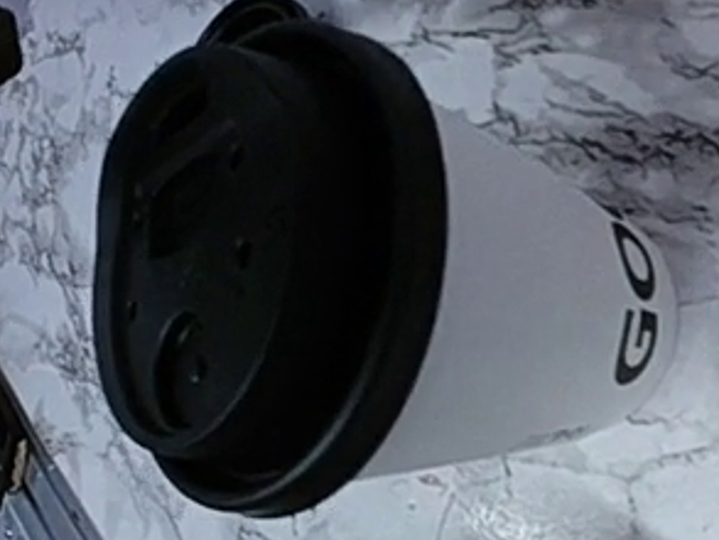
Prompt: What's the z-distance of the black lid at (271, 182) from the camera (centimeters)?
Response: About 12.1 centimeters.

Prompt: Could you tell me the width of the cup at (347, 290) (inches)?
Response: About 4.1 inches.

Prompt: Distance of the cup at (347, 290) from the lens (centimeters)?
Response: About 12.0 centimeters.

